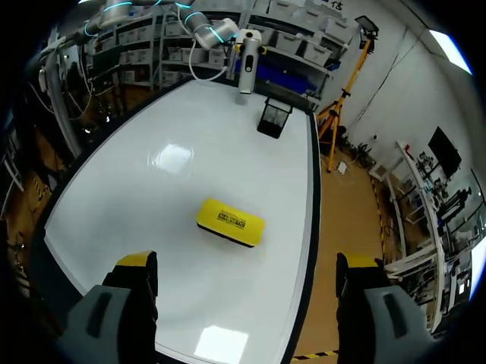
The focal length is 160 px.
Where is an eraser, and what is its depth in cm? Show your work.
Location: (230, 221)
Opposite edges: (199, 210), (262, 235)
Apparent span = sqrt((262 - 199)**2 + (235 - 210)**2) = 68 px
True span ~ 11.2 cm
Distance from the camera = focal length * true span / apparent span = 160 * 11.2 / 68 = 26.4 cm
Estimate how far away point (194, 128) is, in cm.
41.2
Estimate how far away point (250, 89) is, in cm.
44.2
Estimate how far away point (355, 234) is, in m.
1.275
